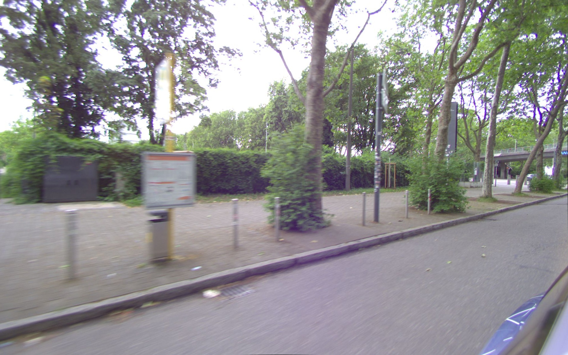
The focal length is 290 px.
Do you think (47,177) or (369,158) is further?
(369,158)

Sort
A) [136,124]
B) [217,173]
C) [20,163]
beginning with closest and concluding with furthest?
[20,163] < [217,173] < [136,124]

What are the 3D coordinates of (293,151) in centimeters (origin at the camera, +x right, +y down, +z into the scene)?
(35, -56, 770)

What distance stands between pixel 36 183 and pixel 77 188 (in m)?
1.30

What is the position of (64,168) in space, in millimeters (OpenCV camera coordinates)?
(-7694, -180, 10483)

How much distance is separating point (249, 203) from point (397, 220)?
568cm

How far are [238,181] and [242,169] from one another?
64cm

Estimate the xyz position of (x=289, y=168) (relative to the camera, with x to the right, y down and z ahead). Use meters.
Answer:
(0.26, -0.14, 8.15)

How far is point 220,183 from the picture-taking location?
1490cm

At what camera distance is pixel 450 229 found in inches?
343

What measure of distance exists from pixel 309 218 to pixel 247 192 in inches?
328

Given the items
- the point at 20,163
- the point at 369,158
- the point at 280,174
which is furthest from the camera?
the point at 369,158

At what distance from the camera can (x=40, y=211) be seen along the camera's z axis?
8530 mm

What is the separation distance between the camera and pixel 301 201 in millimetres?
7004

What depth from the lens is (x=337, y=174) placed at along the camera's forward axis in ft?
65.7

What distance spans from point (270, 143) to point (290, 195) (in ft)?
4.37

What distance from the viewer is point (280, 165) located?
757 centimetres

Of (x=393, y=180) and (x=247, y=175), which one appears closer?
(x=247, y=175)

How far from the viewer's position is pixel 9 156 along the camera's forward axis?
1042 centimetres

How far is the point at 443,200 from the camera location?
37.3 ft

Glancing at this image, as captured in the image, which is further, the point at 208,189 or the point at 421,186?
the point at 208,189

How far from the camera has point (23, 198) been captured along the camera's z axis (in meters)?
10.2

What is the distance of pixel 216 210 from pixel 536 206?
15.9m
